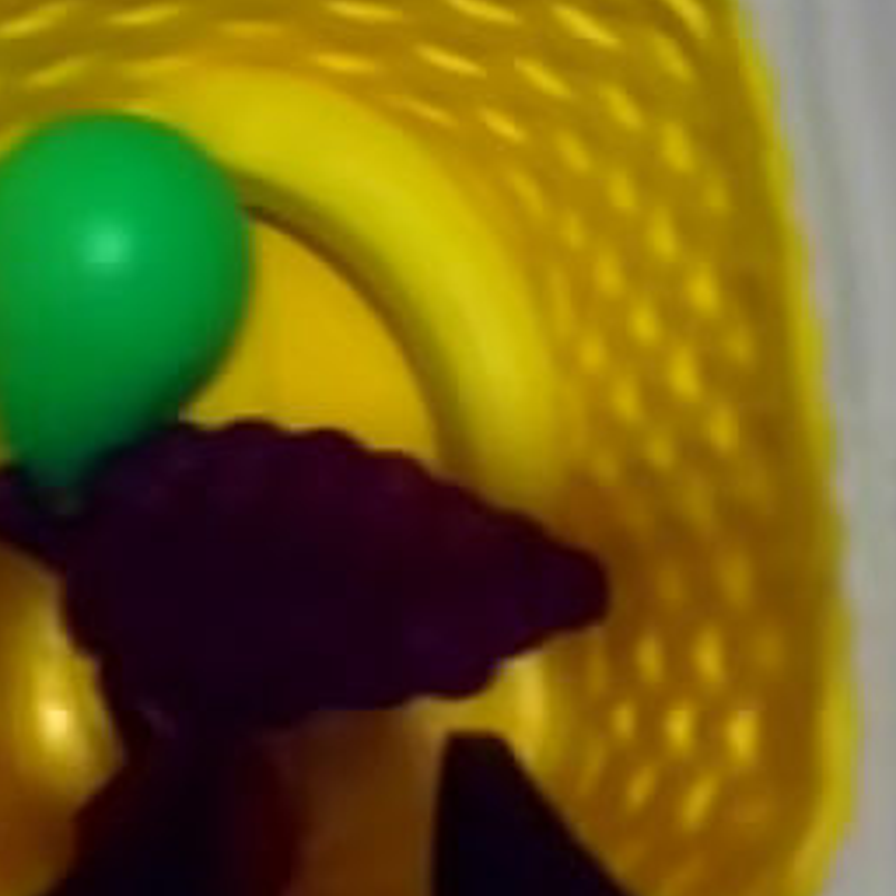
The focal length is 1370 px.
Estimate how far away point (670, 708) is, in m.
0.272
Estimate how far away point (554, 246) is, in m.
0.285
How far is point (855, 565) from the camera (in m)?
0.335
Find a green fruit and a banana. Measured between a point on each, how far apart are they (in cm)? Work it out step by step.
Green fruit: pixel (82, 250), depth ≈ 23.8 cm
Banana: pixel (334, 173), depth ≈ 29.0 cm
Gap in the image plane ≈ 5.0 cm
Depth gap = 29.0 - 23.8 = 5.2 cm
Straight-line distance = √(gap in the image plane² + depth gap²) = √(5.0² + 5.2²) = 7.2 cm
